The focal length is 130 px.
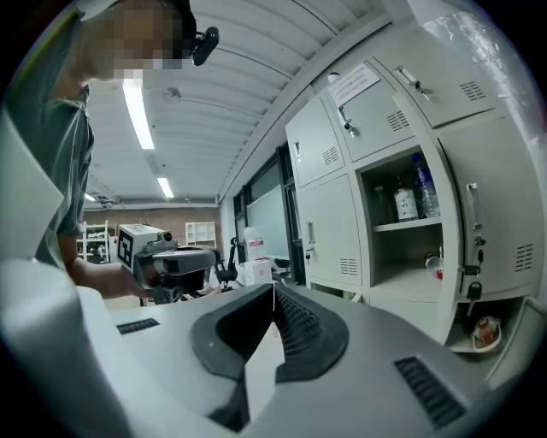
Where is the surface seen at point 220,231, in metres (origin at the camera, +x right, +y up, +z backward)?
(-1.910, -0.433, -4.343)

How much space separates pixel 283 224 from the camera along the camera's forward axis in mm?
2013

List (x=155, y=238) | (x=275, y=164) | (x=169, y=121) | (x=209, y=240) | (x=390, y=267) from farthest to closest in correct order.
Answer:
(x=209, y=240) → (x=275, y=164) → (x=169, y=121) → (x=390, y=267) → (x=155, y=238)

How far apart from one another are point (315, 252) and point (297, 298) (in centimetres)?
52.5

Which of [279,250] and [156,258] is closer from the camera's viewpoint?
[156,258]

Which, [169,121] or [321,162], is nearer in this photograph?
[321,162]

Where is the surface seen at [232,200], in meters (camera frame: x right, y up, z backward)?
(-1.349, 0.593, -3.991)

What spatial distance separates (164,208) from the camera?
3.537 metres

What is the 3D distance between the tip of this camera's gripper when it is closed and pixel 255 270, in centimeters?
158.6

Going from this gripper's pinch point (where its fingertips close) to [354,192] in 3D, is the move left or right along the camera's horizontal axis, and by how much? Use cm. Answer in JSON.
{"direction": "right", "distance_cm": 29.1}

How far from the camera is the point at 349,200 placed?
1.409 ft

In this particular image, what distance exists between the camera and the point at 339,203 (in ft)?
1.521

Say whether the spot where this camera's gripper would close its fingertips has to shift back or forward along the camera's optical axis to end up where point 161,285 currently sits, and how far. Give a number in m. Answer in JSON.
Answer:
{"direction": "forward", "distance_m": 0.061}

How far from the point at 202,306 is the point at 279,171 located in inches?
79.34

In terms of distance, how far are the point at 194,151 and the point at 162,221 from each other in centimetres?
285.6

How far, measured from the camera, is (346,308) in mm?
61

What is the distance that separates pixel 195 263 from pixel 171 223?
4.698m

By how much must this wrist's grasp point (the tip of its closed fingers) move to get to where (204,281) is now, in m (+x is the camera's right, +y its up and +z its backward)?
(-0.125, -0.066, -0.108)

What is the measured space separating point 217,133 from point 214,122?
0.222m

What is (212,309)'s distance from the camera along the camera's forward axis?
0.062 meters

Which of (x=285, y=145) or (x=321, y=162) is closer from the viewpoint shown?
(x=321, y=162)

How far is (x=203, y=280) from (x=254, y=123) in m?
2.206

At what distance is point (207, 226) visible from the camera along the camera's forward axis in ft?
13.660

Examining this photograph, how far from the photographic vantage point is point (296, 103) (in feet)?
3.913

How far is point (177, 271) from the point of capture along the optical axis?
0.160 meters

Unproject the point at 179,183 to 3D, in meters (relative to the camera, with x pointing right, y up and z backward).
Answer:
(-2.600, 0.984, -3.030)

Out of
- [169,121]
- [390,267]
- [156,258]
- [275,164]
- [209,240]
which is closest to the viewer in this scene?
[156,258]
